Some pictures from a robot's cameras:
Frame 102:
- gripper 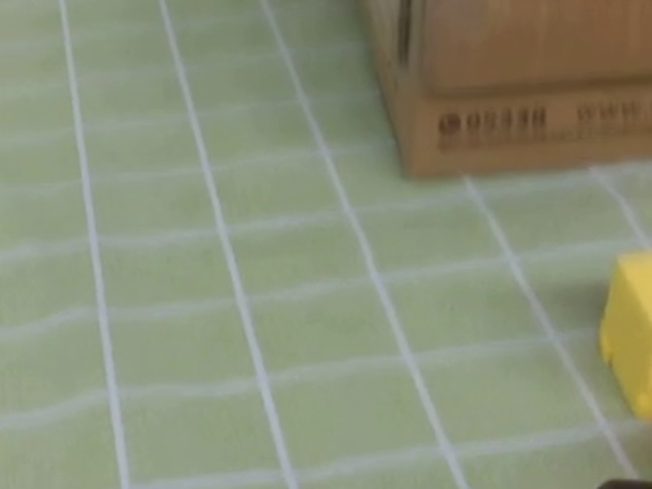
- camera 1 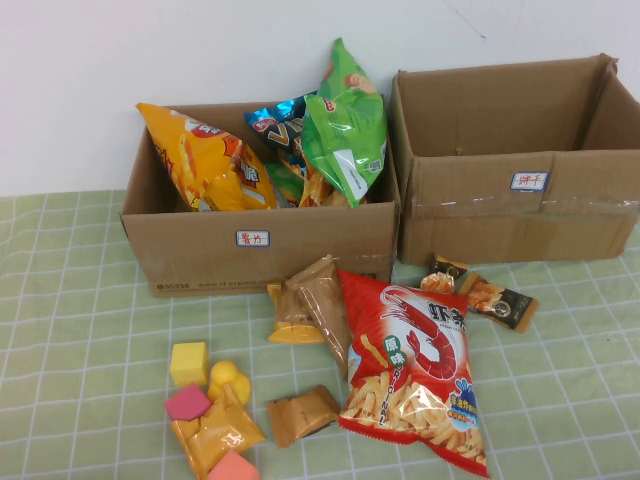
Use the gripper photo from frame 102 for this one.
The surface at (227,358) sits 15.7in from the camera.
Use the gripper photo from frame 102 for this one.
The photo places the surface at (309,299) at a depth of 16.7in.
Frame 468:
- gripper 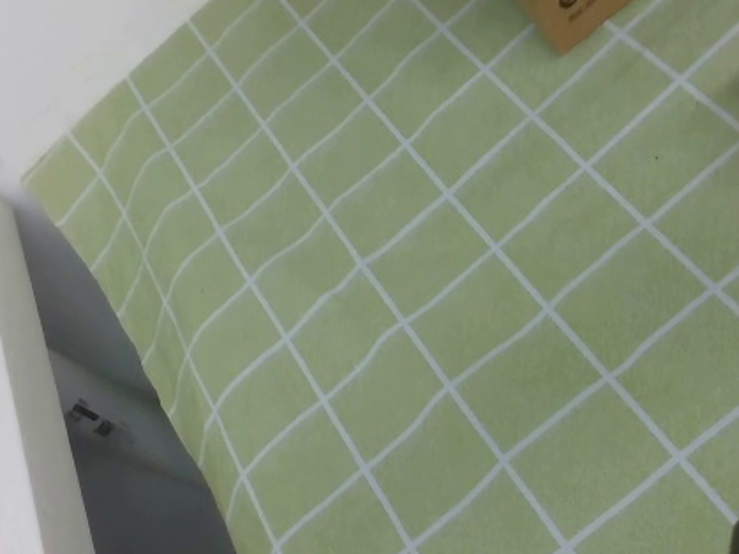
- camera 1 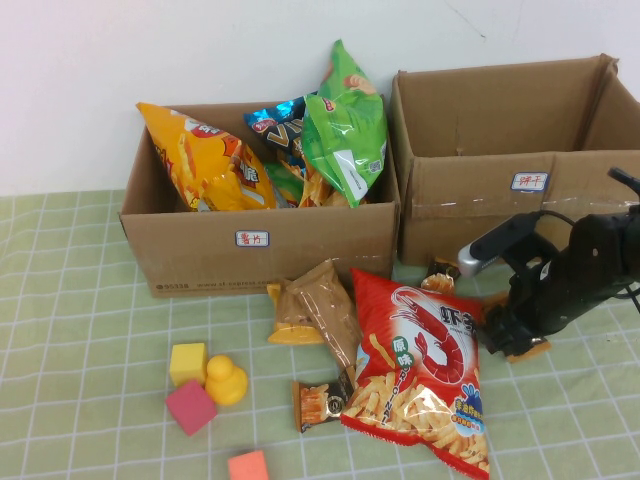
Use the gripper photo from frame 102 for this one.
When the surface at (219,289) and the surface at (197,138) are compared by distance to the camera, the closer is the surface at (219,289).
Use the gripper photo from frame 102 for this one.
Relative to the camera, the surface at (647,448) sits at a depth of 14.7in.
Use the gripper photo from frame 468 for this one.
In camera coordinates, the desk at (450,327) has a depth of 17.1in.
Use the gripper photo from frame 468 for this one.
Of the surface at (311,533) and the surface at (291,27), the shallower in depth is the surface at (311,533).
